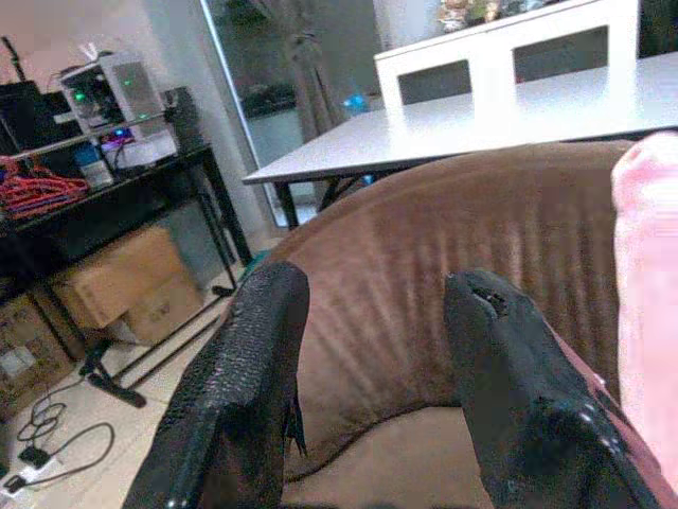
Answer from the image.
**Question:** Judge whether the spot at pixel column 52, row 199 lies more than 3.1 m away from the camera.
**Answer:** No

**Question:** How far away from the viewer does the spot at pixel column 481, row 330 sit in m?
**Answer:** Looks like 0.08 m.

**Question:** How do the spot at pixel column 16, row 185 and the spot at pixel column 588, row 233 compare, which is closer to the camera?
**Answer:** Should be the spot at pixel column 588, row 233.

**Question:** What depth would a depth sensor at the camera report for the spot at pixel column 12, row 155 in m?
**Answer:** The camera is 1.36 m from the spot at pixel column 12, row 155.

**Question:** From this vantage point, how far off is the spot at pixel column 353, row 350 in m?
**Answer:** The camera is 0.66 m from the spot at pixel column 353, row 350.

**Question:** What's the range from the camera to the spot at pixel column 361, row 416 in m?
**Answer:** 0.68 m, roughly.

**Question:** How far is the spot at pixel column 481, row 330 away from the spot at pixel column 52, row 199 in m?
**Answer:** My estimate is 1.66 m.

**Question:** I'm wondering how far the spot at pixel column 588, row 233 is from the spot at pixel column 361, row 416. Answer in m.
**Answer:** It's about 0.42 m.

